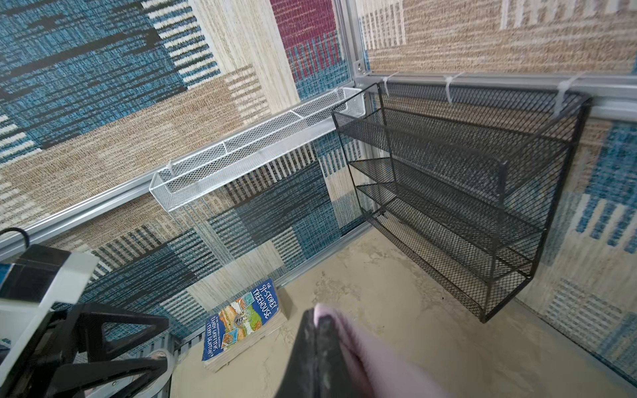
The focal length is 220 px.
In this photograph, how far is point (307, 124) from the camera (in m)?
0.48

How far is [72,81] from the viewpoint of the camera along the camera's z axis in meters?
0.36

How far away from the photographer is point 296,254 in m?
0.72

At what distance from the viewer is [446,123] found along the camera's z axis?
371mm

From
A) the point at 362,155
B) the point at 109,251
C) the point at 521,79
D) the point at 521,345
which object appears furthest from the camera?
the point at 362,155

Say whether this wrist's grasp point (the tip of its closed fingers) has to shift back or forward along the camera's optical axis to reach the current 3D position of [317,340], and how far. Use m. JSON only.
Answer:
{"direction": "back", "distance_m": 0.020}

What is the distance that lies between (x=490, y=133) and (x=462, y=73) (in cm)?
9.6

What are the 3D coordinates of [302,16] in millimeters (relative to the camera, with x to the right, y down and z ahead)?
(-27, -348, 465)

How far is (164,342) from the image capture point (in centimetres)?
60.9

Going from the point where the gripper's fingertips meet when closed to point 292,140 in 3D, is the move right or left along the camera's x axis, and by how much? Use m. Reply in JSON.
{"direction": "left", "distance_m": 0.045}

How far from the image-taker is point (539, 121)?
0.26 metres

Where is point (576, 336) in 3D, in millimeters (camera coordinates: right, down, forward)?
(439, 221, 375)

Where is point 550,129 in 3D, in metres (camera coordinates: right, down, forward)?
(0.271, -0.072, 0.257)

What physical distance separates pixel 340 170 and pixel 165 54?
0.46m

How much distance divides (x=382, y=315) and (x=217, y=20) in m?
0.65

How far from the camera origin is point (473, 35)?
308 millimetres

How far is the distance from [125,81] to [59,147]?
0.16 metres

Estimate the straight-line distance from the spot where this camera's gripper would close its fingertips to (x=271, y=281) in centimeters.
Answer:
57.6

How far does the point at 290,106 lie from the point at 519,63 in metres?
0.40

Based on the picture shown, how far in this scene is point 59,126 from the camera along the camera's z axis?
37.9cm

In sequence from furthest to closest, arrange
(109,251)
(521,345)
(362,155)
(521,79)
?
(362,155) → (109,251) → (521,345) → (521,79)

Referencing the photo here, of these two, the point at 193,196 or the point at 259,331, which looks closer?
the point at 193,196

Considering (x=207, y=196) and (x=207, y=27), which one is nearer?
(x=207, y=27)

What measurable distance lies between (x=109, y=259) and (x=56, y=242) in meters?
0.09

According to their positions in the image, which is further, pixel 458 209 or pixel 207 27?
pixel 458 209

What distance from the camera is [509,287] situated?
0.38 meters

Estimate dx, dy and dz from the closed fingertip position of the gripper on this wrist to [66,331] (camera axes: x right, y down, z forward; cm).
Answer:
(-23.0, 6.8, 11.4)
